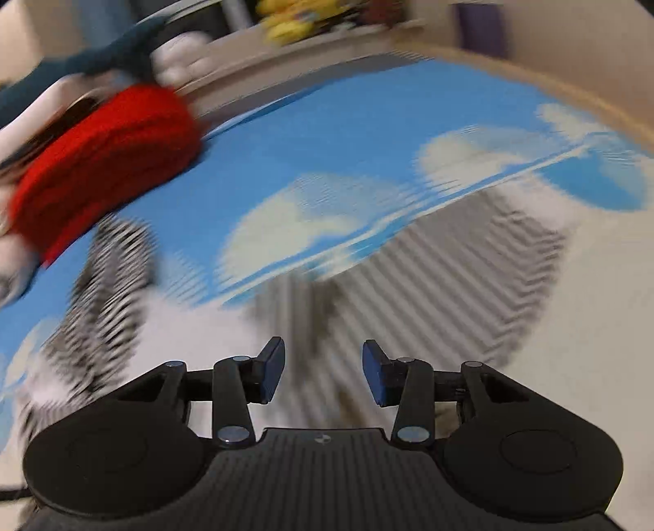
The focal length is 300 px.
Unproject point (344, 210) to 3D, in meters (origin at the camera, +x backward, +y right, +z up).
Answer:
(-0.383, 0.022, 0.084)

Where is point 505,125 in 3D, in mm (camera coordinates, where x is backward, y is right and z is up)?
(-440, 325, 276)

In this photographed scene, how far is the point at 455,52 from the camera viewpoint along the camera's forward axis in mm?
768

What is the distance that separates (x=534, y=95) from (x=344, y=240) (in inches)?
24.87

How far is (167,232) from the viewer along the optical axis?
47.8 cm

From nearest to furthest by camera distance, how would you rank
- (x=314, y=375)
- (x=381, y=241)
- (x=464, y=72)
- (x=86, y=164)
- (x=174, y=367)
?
(x=174, y=367) < (x=314, y=375) < (x=381, y=241) < (x=86, y=164) < (x=464, y=72)

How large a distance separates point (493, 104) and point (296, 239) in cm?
51.9

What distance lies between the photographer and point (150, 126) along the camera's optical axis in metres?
0.53

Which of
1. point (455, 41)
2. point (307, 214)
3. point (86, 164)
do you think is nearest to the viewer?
point (307, 214)

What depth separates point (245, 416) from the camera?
64 millimetres

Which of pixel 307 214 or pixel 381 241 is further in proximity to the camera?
pixel 307 214

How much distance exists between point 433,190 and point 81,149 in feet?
2.27

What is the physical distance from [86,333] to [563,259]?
0.60 m

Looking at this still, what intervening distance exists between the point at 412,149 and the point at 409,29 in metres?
1.02

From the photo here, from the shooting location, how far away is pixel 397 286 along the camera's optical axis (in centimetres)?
28.3

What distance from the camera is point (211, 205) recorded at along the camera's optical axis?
0.49 meters

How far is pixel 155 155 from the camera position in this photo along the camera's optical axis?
57.2 cm

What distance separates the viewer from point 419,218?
0.33 meters

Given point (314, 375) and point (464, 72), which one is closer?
point (314, 375)

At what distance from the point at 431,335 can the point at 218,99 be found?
1.11 meters

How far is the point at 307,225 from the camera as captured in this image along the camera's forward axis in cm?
38.3

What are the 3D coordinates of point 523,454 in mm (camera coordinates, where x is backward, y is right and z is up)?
(-44, 40, -36)

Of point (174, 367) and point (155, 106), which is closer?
point (174, 367)
